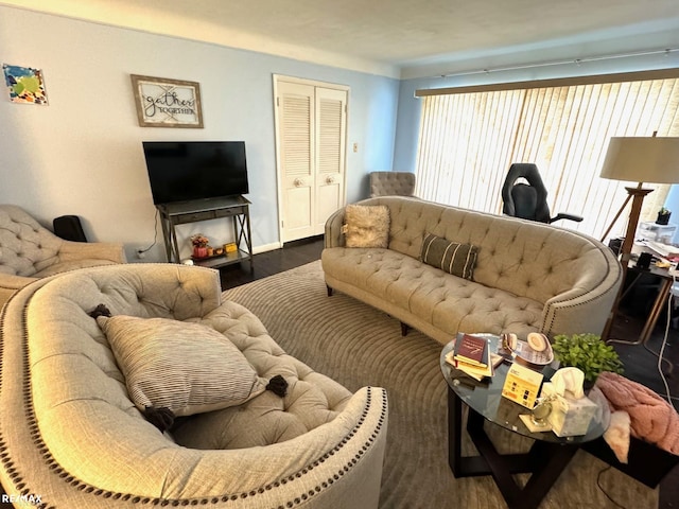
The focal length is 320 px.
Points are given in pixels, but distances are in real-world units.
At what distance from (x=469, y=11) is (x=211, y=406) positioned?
307 centimetres

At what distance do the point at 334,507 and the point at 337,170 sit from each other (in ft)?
14.0

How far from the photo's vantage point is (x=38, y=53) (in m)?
2.37

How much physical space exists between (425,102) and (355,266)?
3.32 m

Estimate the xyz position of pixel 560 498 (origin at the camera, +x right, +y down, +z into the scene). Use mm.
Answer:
(931, 1029, 1354)

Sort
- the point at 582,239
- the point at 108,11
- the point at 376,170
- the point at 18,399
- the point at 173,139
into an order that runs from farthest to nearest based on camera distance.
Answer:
the point at 376,170 > the point at 173,139 > the point at 108,11 > the point at 582,239 > the point at 18,399

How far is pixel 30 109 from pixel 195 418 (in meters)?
2.81

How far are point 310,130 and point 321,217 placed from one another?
1.19 meters

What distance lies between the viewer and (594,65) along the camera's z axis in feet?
10.6

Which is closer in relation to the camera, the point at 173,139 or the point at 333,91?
the point at 173,139

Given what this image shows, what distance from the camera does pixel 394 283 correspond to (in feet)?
7.55

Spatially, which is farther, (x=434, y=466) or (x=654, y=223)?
(x=654, y=223)

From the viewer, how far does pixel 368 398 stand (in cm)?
96

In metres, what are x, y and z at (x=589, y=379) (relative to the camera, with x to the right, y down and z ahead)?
(0.94, 0.47, 1.22)

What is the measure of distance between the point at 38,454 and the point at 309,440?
521mm

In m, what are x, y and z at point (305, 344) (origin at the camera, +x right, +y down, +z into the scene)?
(-0.25, 0.65, 2.32)

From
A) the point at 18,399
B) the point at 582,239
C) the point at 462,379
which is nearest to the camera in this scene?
the point at 18,399

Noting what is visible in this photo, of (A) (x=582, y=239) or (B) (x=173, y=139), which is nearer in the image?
(A) (x=582, y=239)

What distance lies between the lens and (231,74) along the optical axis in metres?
3.27

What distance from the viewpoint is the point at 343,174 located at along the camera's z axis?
4.66 meters

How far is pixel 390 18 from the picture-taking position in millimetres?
2643

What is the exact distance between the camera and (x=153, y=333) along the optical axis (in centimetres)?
111

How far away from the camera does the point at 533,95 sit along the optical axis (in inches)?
144
